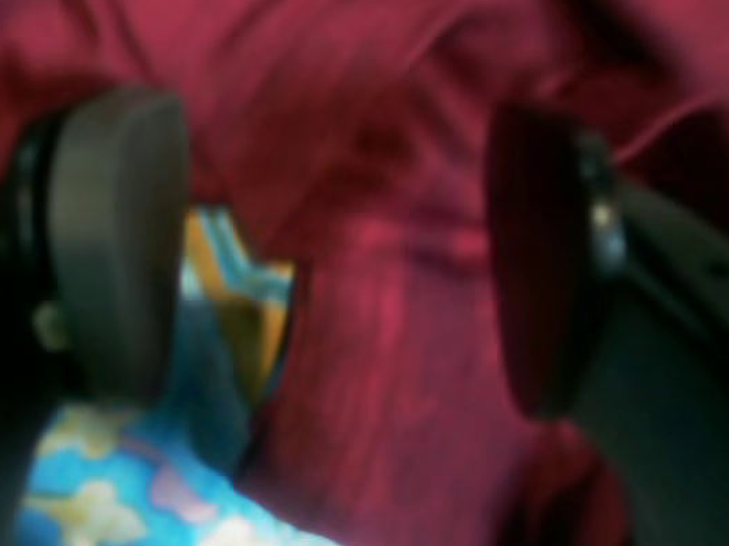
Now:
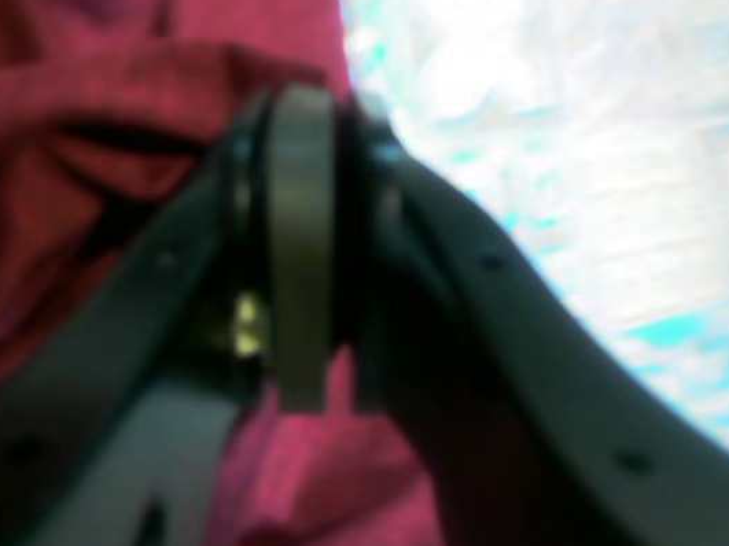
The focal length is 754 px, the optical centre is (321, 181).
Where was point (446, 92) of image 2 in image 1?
out of view
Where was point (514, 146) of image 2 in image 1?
out of view
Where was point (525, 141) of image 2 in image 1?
out of view
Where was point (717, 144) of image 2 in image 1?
out of view
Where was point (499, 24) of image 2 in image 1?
out of view
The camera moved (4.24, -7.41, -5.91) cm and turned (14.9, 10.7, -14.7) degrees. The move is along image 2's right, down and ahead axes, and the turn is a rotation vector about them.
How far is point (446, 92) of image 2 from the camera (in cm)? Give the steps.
Match in image 1: out of view, so can't triangulate
Estimated depth ≈ 31.6 cm
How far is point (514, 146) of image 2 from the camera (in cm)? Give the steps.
Match in image 1: out of view, so can't triangulate
Estimated depth ≈ 33.2 cm
